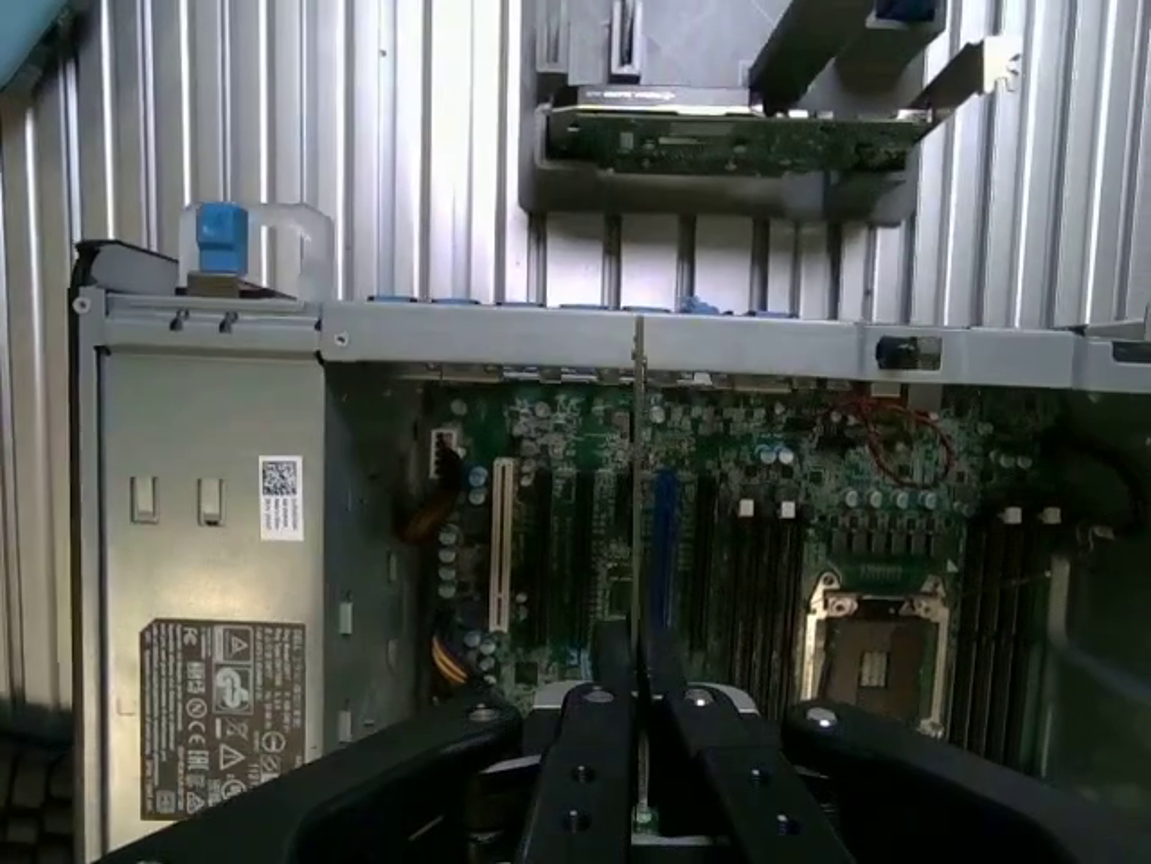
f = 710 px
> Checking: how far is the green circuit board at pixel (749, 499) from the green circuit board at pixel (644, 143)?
approx 7.0 inches
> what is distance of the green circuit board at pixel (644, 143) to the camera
The camera is 12.4 inches from the green circuit board at pixel (644, 143).
